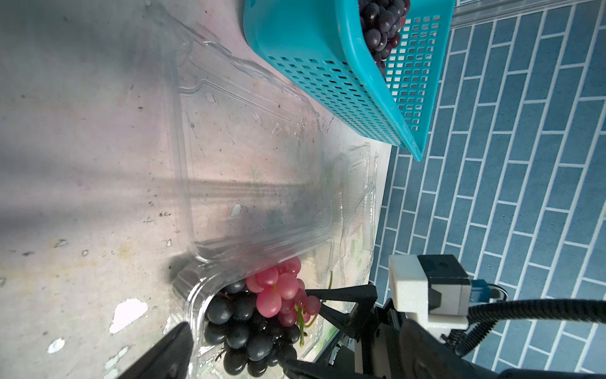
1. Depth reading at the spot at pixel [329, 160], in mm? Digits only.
317
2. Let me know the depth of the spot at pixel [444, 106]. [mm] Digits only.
584
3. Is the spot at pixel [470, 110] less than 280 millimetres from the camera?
no
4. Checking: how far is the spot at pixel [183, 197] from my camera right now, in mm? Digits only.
154
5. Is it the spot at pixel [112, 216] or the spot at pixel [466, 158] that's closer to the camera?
spot at pixel [112, 216]
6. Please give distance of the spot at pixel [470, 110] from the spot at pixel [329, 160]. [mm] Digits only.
498
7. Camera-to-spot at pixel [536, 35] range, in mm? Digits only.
480
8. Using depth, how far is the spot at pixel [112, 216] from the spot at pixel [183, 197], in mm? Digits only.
41
